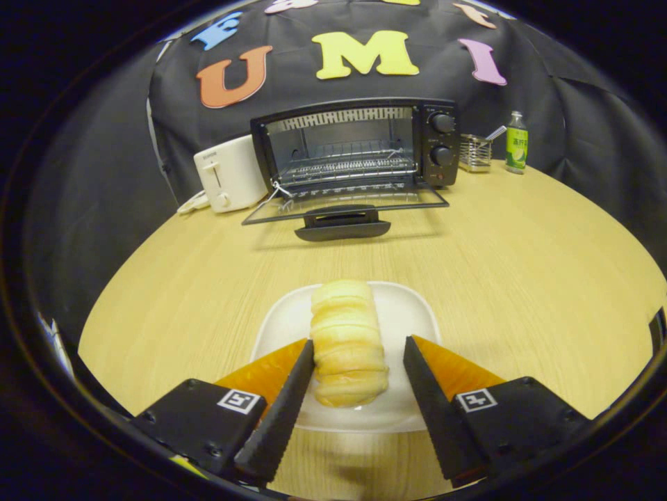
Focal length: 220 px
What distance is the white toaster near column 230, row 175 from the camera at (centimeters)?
Depth: 37.5 centimeters.
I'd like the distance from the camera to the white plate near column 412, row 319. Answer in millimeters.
Close to 156 millimeters.
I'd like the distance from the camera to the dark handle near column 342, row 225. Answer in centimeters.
The camera is 25.7 centimeters from the dark handle near column 342, row 225.
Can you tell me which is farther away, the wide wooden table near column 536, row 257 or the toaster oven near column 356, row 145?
The more distant is the toaster oven.
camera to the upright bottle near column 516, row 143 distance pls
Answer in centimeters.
I'd say 36.0 centimeters.
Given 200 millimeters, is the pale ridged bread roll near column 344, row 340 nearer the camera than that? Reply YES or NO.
YES.
